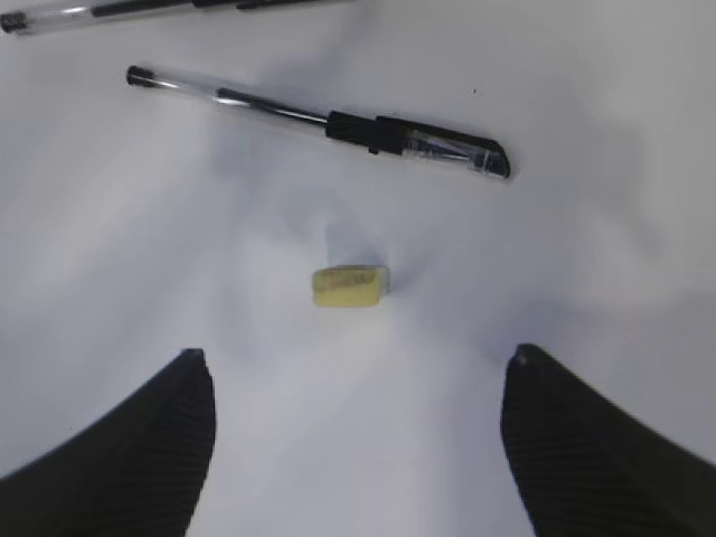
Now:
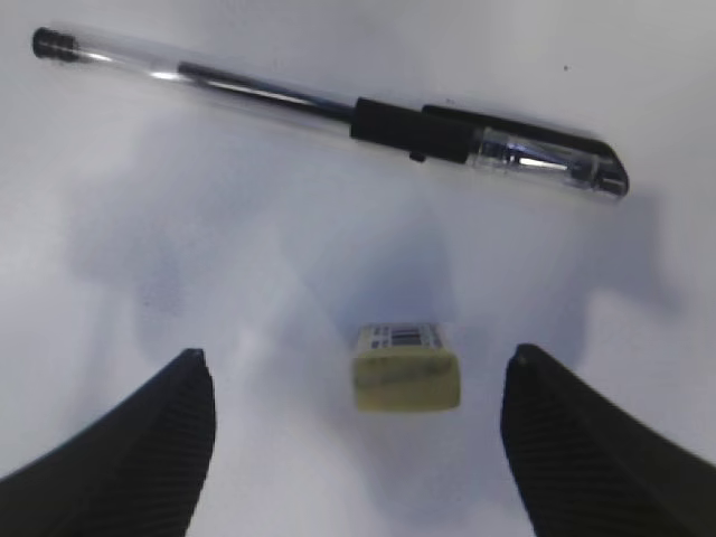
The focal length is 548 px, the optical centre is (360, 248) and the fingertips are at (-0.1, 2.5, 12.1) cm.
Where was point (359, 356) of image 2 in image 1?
[318, 270]
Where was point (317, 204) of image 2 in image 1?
[304, 182]
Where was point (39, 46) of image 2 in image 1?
[130, 77]
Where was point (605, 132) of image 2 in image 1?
[497, 133]
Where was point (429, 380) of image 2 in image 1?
[360, 286]
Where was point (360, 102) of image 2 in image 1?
[332, 113]
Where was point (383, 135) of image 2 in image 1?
[345, 136]
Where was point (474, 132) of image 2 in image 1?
[406, 133]
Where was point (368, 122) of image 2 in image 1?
[336, 127]
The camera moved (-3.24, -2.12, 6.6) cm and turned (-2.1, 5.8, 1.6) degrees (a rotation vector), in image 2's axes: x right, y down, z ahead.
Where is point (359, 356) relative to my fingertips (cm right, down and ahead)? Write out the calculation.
Match in image 1: (318, 270)
Lens distortion: small
Without the rotation = (318, 270) rotated by (2.1, -5.8, -1.6) degrees = (262, 252)
Shift in y = 252 - 356 = -104 px
Pixels from centre = 252 - 248 = 4 px
Depth = (focal length * move down - pixels from centre * move ahead) / shift = (548 * (-2.12) - 4 * 6.6) / (-104) = (-1161.76 - 26.4) / (-104) = -1188.16 / (-104) = 11.4 cm
Right of the camera = (x - centre x) * depth / focal length = (359 - 360) * 11.4 / 548 = 0.0 cm
Down from the camera = (y - centre y) * depth / focal length = (356 - 248) * 11.4 / 548 = 2.2 cm
Offset = (right, down, depth) - fingertips = (0.0, 2.2, 11.4) - (-0.1, 2.5, 12.1) = (0.1, -0.3, -0.7) cm
Would closing now pinch that exact spot? yes
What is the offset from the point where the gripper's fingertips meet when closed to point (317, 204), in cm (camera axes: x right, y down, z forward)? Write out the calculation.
Match in image 1: (304, 182)
Lens distortion: small
Without the rotation = (304, 182) rotated by (2.1, -5.8, -1.6) degrees = (245, 163)
Shift in x = 245 - 317 = -72 px
Pixels from centre = 245 - 360 = -115 px
Depth = (focal length * move right - pixels from centre * move ahead) / shift = (548 * (-3.24) - (-115) * 6.6) / (-72) = (-1775.52 - (-759)) / (-72) = -1016.52 / (-72) = 14.1 cm
Right of the camera = (x - centre x) * depth / focal length = (317 - 360) * 14.1 / 548 = -1.1 cm
Down from the camera = (y - centre y) * depth / focal length = (204 - 248) * 14.1 / 548 = -1.1 cm
Offset = (right, down, depth) - fingertips = (-1.1, -1.1, 14.1) - (-0.1, 2.5, 12.1) = (-1.0, -3.6, 2.0) cm
Would closing now pinch that exact spot? no
